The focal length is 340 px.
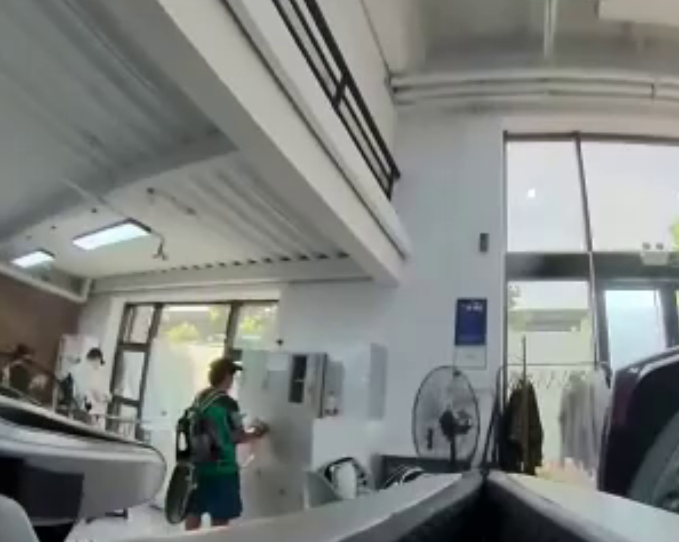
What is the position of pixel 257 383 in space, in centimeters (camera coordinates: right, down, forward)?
(-77.6, 97.9, 321.0)

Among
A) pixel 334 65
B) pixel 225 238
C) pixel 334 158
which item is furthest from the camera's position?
pixel 225 238

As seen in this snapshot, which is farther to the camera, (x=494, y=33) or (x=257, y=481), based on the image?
(x=494, y=33)

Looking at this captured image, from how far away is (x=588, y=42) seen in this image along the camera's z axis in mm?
3349

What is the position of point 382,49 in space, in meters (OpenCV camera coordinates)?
(0.326, -2.578, 3.808)

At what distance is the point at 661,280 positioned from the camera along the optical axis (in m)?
2.374

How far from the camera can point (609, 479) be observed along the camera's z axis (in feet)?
0.434

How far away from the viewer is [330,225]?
261.1 centimetres

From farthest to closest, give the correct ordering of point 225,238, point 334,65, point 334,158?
point 225,238 → point 334,65 → point 334,158

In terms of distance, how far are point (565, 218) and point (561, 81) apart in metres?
1.636

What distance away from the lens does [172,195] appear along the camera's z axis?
9.782 ft

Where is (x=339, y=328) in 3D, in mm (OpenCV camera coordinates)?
(-12, 559, 3519)

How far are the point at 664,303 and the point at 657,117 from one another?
7.544 ft

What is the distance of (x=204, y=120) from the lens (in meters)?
2.174

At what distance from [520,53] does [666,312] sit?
3712mm

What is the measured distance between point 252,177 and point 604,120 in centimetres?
376.0

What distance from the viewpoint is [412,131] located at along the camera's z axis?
4.126 metres

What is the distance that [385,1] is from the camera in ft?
11.026

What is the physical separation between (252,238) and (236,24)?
2.285 metres

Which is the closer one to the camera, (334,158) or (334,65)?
(334,158)

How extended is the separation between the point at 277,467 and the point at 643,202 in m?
4.528

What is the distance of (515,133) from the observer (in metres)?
3.760

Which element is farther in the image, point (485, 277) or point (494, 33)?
point (494, 33)
